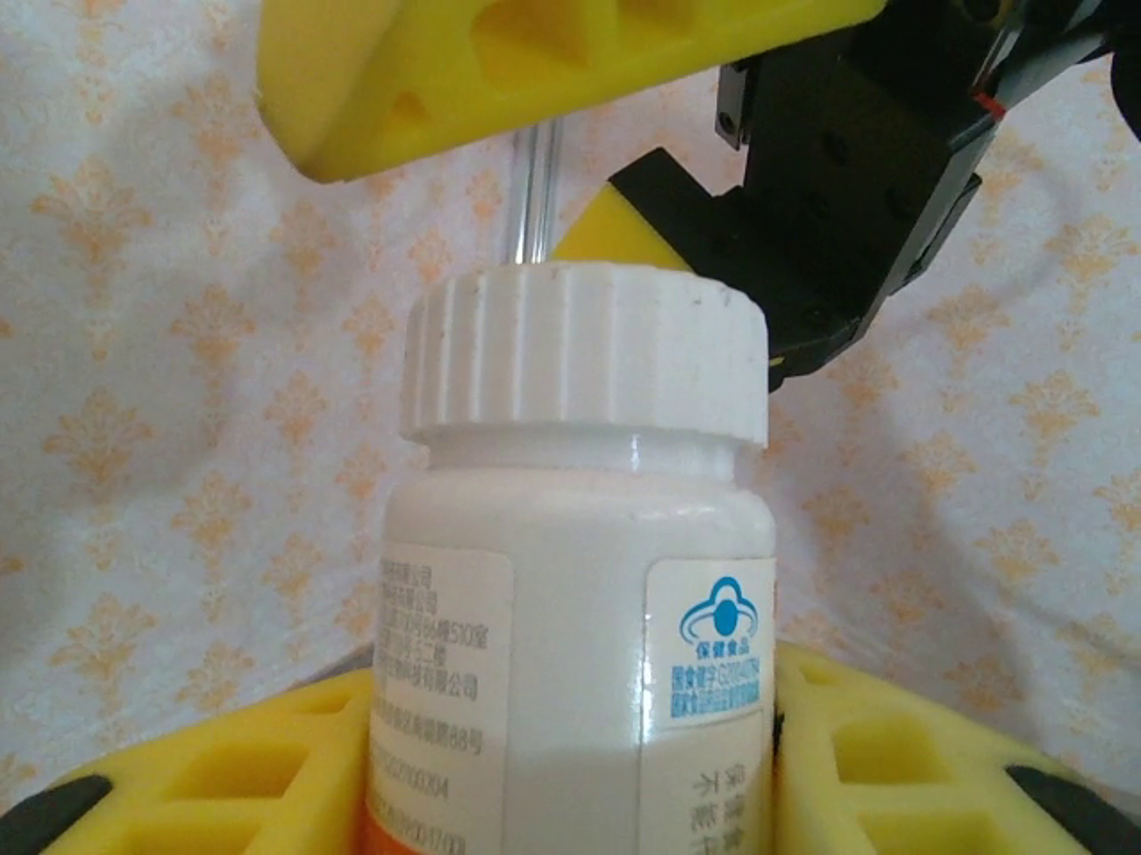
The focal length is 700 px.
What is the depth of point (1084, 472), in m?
0.55
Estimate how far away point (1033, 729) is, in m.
0.59
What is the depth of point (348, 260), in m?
0.54
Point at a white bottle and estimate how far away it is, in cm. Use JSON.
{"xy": [573, 704], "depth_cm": 5.8}
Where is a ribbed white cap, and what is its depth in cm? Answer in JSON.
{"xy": [639, 348], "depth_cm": 6.2}
